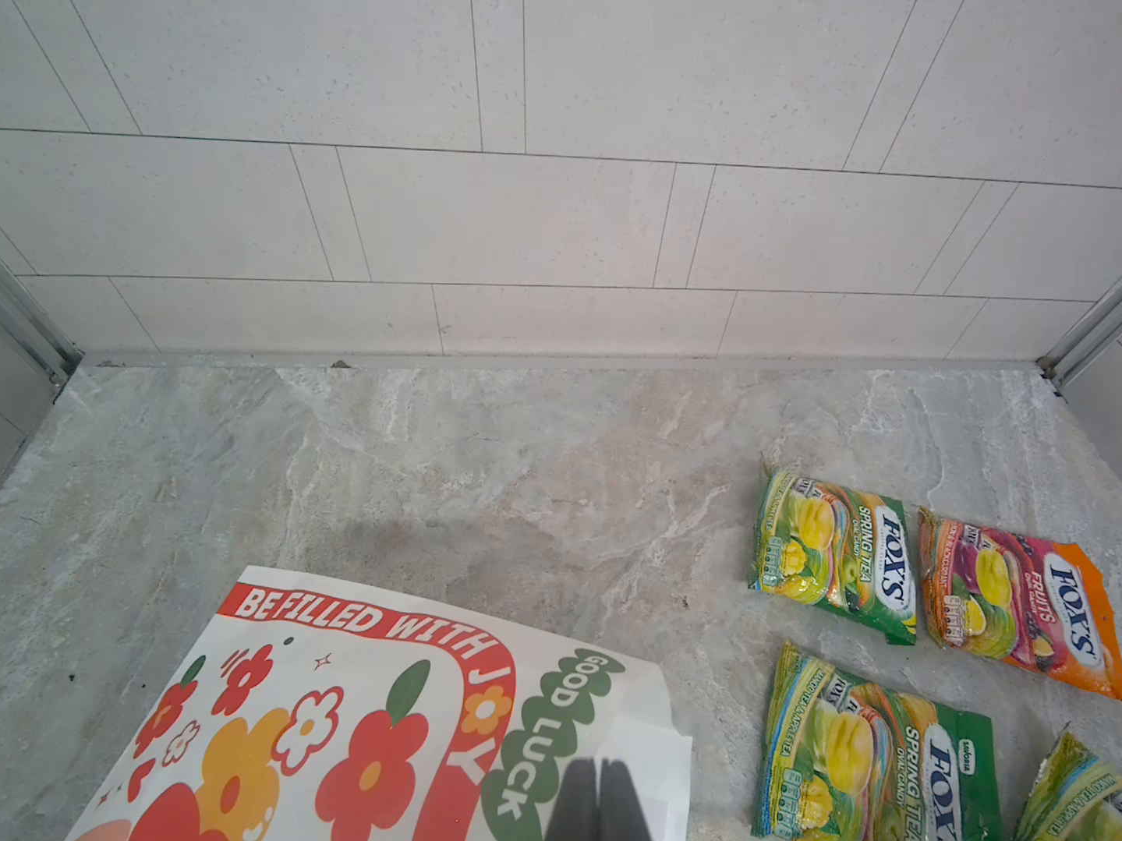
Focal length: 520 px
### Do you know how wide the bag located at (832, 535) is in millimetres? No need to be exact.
Side to side, the width of the bag located at (832, 535) is about 147 mm.

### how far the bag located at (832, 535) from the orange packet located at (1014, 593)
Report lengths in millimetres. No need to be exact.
From the bag located at (832, 535) to the orange packet located at (1014, 593) it is 155 mm.

